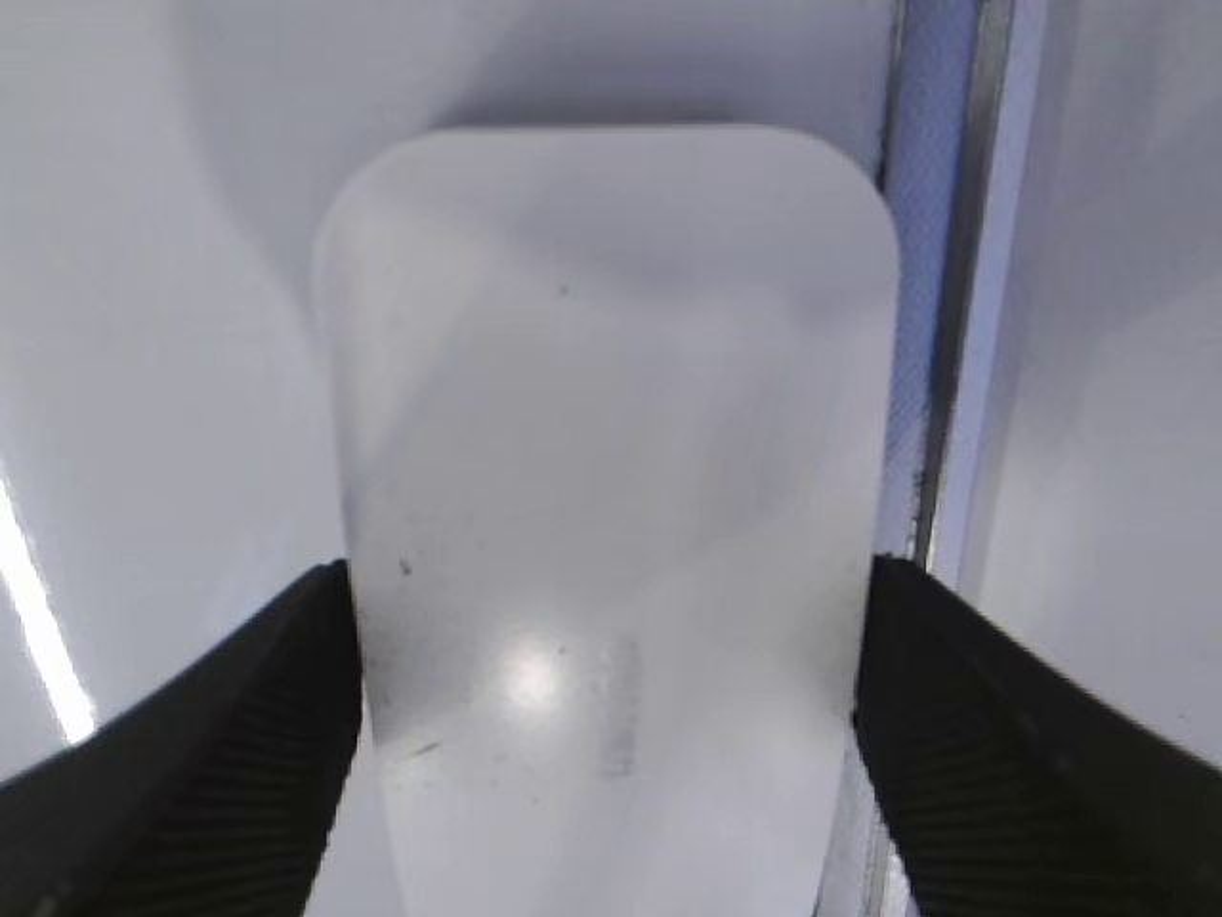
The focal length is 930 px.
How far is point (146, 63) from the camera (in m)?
0.120
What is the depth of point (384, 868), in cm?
19.2
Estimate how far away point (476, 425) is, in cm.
10.6
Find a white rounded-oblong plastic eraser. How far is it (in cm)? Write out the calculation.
Position in the image: (608, 339)
Endpoints: (346, 521), (873, 521)
Size in the image = 873 − 346 = 527 px
Physical size ≈ 6.2 cm
Depth = focal length × physical size / size in the image = 930 × 6.2 / 527 = 10.9 cm
